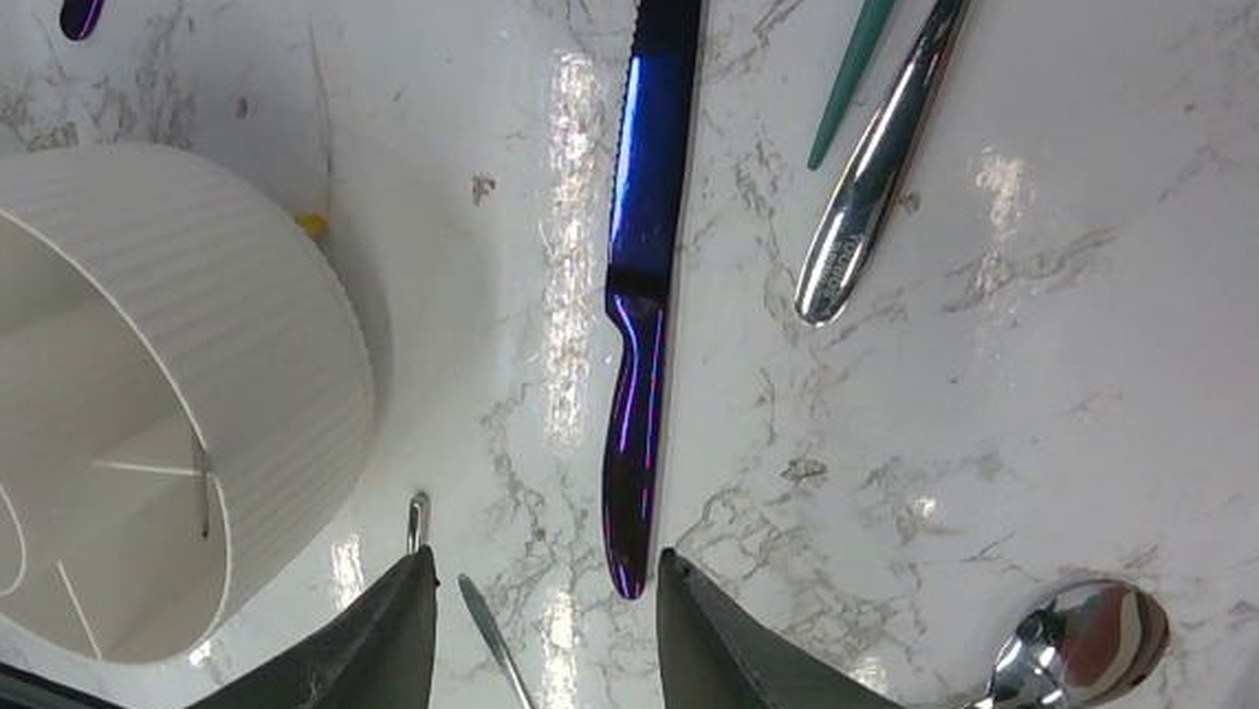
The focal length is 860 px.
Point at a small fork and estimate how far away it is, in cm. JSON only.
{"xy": [511, 674], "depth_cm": 34.4}
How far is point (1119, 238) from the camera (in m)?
0.203
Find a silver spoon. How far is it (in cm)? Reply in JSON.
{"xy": [1062, 648], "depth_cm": 25.2}
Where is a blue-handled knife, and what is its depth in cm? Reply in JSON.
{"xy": [630, 300], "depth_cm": 25.0}
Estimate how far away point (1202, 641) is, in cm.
24.0
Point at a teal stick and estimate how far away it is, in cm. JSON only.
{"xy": [857, 58], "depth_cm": 20.1}
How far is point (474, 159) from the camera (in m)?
0.252
